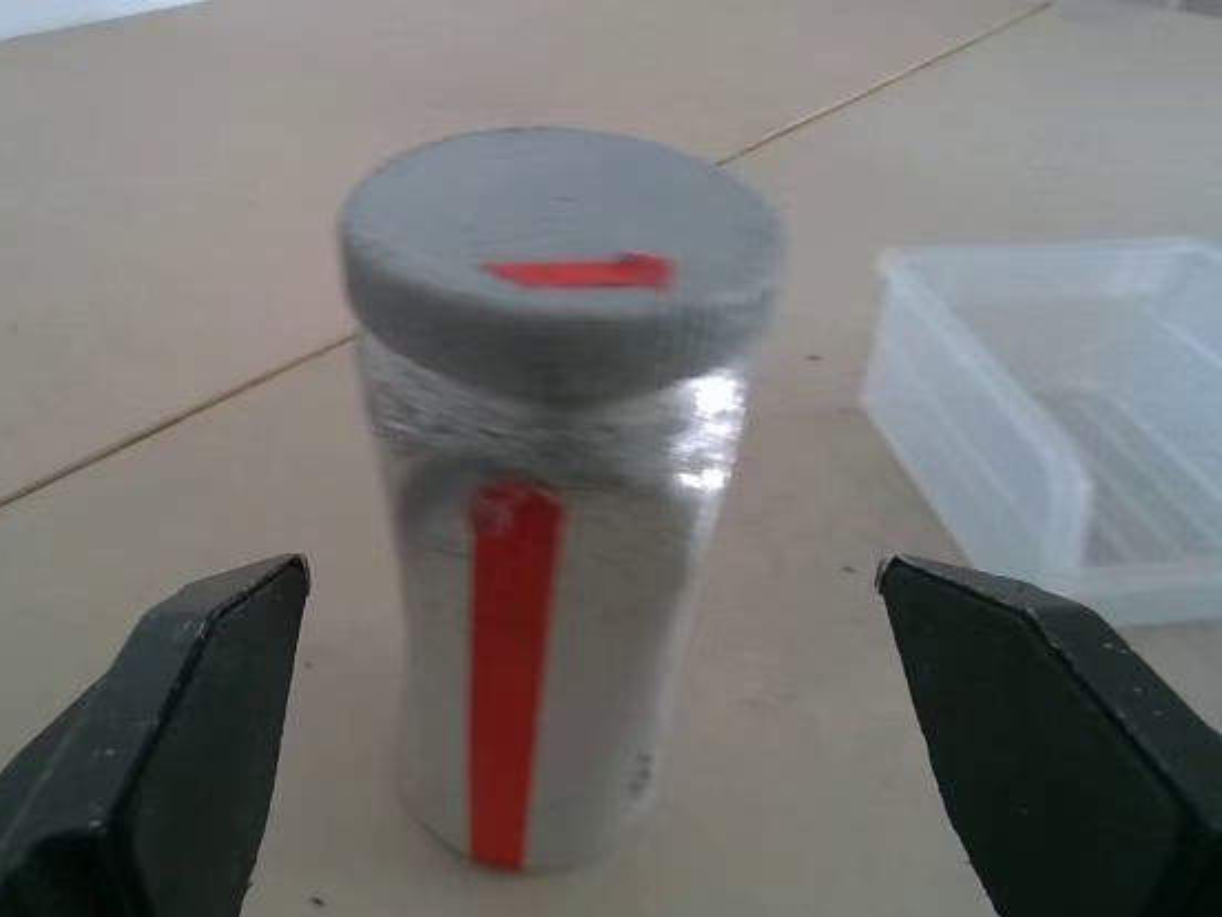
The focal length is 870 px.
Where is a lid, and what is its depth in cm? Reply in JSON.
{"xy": [556, 231], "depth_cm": 9.2}
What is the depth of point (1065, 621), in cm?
7.6
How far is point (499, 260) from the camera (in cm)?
8.7
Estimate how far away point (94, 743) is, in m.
0.06
